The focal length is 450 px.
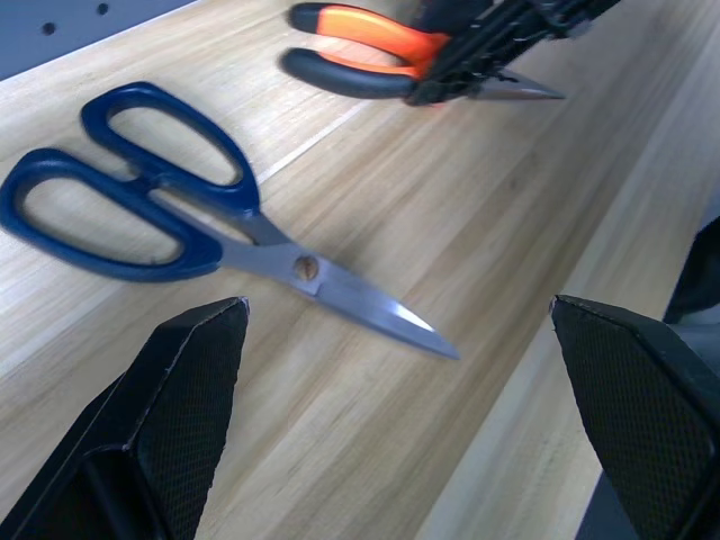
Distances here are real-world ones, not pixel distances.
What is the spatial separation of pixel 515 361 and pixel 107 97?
206 mm

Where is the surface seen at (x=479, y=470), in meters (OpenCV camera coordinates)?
(0.047, 0.077, 0.171)

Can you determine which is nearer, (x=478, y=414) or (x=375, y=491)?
(x=375, y=491)

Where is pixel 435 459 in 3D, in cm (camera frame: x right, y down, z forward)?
(2.9, 7.1, 16.8)

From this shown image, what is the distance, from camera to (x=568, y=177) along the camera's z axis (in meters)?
0.253

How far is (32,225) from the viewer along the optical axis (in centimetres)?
15.5

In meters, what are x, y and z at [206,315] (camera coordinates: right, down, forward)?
(-0.029, 0.008, 0.085)

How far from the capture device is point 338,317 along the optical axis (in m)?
0.179

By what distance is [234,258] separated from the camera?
0.172 metres

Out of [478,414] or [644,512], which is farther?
[478,414]

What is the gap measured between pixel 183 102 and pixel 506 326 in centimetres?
17.5

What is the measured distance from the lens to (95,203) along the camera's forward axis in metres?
0.170

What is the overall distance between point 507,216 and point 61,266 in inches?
7.82

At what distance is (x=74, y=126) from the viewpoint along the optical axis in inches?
7.10

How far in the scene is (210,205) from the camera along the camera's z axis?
178 millimetres

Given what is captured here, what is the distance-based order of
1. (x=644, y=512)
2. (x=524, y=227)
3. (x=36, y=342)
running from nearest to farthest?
(x=644, y=512), (x=36, y=342), (x=524, y=227)

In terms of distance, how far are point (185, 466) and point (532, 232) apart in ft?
0.670

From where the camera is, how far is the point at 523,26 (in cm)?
20.1

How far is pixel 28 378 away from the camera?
14.1 cm

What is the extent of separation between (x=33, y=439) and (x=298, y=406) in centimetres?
8.3

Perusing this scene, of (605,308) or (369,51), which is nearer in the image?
(605,308)

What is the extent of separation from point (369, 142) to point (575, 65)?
0.605ft

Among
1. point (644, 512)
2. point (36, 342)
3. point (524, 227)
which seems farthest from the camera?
point (524, 227)
